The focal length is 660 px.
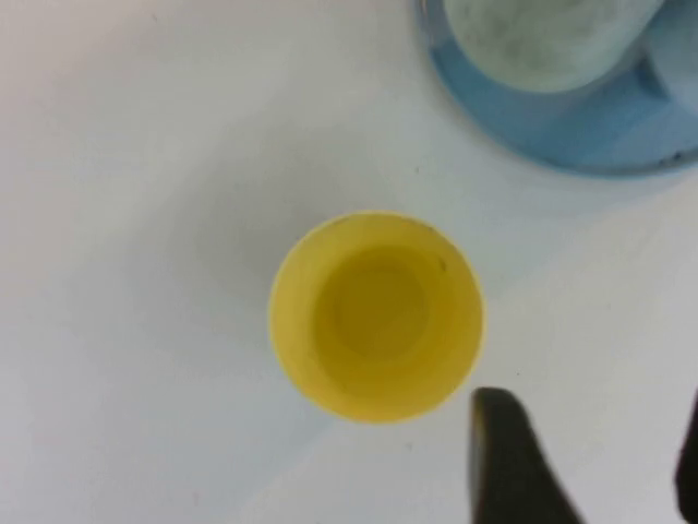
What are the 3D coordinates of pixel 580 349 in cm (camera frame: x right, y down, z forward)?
(11.2, 3.8, 31.5)

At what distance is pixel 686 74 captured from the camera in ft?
0.81

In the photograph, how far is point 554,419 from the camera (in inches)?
12.40

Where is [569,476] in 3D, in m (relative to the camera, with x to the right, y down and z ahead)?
(0.106, 0.097, 0.314)

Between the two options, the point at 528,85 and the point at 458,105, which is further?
the point at 458,105

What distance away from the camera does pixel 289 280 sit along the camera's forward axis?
0.810 feet

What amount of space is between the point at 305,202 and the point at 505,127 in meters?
0.10

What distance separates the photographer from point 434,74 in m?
0.32

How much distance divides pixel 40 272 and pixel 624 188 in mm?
289

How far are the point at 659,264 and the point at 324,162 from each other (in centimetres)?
16.7

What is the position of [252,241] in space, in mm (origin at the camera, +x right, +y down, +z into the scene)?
(-46, -15, 327)

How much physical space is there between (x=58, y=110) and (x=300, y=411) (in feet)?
0.63

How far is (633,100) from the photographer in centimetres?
31.2

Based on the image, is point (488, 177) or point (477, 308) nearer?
point (477, 308)

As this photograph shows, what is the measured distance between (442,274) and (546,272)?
2.57 inches

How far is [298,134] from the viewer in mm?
325

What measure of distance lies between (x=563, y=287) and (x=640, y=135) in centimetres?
8.0

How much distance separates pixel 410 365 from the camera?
0.30 metres

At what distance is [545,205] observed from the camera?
1.042ft

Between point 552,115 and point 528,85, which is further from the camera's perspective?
point 552,115

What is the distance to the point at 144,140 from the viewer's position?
330mm
